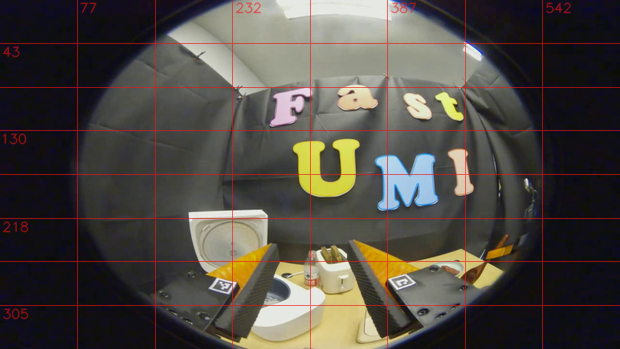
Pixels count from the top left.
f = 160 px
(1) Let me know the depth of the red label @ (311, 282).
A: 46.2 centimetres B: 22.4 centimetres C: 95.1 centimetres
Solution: A
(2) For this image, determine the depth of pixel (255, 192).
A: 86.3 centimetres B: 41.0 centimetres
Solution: A
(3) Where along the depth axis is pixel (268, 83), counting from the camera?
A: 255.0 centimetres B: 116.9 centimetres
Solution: A
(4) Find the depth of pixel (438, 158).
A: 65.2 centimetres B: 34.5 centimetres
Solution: A
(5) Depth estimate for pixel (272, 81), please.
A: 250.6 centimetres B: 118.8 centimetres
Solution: A
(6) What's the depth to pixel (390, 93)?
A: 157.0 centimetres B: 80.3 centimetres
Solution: B
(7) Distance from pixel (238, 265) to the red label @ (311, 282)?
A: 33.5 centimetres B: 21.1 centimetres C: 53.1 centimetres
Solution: C
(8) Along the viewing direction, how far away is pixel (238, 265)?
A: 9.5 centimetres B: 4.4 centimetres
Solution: A
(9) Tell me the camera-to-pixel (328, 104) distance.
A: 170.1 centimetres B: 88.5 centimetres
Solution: B
